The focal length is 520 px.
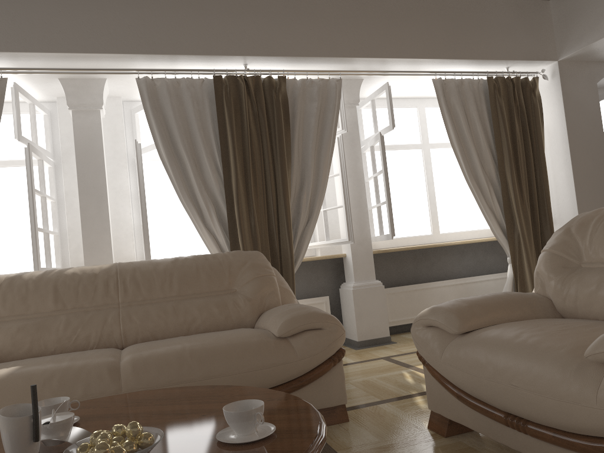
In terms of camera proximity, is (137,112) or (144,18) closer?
(144,18)

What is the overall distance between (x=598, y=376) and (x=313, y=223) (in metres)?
2.72

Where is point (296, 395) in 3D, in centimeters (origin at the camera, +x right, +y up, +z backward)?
(-2, -80, -249)

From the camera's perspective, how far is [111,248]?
3907mm

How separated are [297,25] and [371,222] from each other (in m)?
1.97

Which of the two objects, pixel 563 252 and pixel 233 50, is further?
pixel 233 50

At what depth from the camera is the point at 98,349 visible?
2.55 m

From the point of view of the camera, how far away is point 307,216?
13.2 feet

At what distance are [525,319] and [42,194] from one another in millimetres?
3332

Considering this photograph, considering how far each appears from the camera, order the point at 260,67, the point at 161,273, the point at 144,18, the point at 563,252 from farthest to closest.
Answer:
the point at 260,67 → the point at 144,18 → the point at 161,273 → the point at 563,252

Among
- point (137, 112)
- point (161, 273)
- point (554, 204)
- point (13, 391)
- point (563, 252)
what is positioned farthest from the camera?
point (554, 204)

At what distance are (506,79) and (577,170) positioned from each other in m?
1.01

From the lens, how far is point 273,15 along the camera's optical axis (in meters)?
3.88

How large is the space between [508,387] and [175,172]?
8.90 ft

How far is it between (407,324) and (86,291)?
313 cm

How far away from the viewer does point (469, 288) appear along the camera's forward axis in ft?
16.7

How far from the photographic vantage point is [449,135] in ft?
14.6

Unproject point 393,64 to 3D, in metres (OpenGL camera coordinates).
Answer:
(0.75, 1.33, -4.29)

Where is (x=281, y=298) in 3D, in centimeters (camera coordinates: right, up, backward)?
(-12, -43, -314)

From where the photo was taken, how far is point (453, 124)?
445 centimetres

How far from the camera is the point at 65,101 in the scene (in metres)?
4.24

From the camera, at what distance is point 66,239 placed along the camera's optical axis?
4.26 meters

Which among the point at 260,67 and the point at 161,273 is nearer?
the point at 161,273
